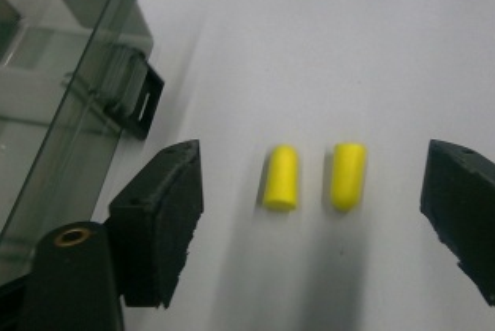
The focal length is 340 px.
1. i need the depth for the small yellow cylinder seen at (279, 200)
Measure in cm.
12.4 centimeters
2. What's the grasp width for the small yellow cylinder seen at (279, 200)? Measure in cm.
1.1 centimeters
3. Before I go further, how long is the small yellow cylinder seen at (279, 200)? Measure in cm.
2.4 centimeters
